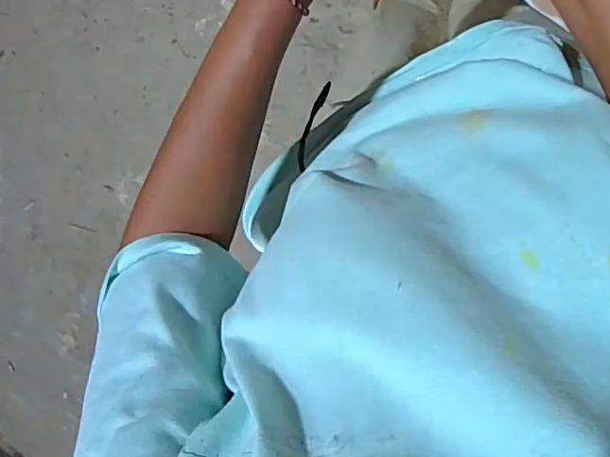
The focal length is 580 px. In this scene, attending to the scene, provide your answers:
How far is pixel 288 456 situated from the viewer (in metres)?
0.199

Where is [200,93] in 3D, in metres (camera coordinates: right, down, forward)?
(-0.065, -0.080, 0.347)

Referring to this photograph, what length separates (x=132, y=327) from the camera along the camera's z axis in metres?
0.281

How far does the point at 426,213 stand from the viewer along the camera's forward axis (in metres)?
0.267

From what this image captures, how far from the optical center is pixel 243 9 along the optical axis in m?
0.340

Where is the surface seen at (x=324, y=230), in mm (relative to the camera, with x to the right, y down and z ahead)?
(9, 1, 259)

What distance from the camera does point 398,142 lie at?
1.036 ft

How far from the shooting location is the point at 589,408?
0.573 feet

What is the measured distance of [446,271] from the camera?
0.230 m

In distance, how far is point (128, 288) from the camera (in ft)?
1.006

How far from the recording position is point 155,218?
1.141ft

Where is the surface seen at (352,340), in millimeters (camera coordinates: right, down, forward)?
(18, 44, 227)
